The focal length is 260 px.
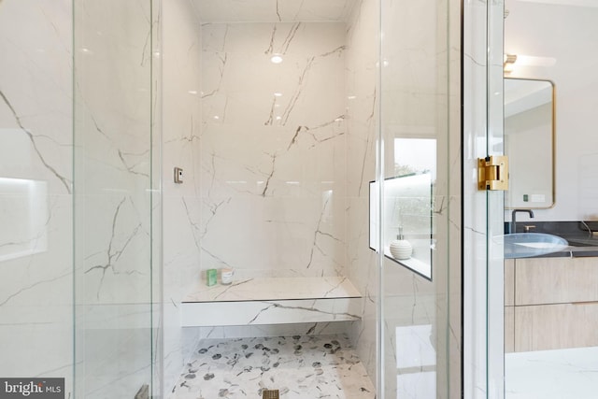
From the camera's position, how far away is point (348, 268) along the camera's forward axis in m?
2.02

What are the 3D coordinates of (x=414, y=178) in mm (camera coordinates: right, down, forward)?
(465, -87, 1040)

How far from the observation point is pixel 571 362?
63 cm

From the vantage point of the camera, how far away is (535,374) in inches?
26.5

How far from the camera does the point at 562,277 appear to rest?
64 cm

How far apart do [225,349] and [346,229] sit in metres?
1.27

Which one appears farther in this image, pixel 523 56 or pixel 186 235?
pixel 186 235

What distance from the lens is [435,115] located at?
85 centimetres

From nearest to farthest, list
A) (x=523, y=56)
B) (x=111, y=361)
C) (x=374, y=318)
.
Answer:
(x=523, y=56) → (x=111, y=361) → (x=374, y=318)

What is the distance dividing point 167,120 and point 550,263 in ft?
5.63

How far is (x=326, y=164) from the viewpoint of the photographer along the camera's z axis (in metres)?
2.13

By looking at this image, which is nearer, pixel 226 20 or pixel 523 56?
pixel 523 56

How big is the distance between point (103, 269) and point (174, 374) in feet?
3.31

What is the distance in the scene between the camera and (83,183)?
0.78 meters

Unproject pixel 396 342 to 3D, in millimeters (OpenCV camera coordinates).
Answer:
(436, 638, 1151)

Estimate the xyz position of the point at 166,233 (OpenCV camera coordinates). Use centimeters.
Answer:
(-74, 19, 144)

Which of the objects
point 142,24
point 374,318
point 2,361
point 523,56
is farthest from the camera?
point 374,318

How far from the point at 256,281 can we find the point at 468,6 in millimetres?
1934

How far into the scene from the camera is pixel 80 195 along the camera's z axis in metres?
0.77

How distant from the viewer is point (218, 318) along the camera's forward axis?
1649mm

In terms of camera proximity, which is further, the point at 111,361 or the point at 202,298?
the point at 202,298

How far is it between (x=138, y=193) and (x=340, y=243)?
1.51 meters

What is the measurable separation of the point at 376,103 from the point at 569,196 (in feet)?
3.17
